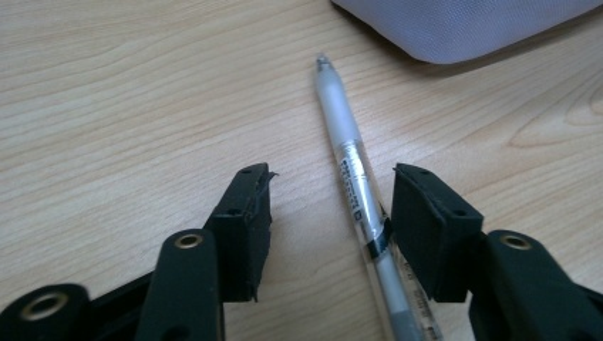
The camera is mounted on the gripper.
**Question:** Could you estimate how much farther the spot at pixel column 262, row 103 is from the camera than the spot at pixel column 248, row 212?
**Answer:** 2.6 in.

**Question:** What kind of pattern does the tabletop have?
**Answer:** Light wood grain

**Question:** Give me the direct distance from the spot at pixel column 262, row 103 to the pen @ column 354, row 186.
**Answer:** 2.6 in.

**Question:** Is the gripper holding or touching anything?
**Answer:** Not clearly holding anything; its right finger is beside or touching a pen

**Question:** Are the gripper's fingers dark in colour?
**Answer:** Yes, they're black

**Question:** Compare the spot at pixel column 91, row 263 with the spot at pixel column 319, row 91: which one is closer to the camera?
**Answer:** The spot at pixel column 91, row 263.

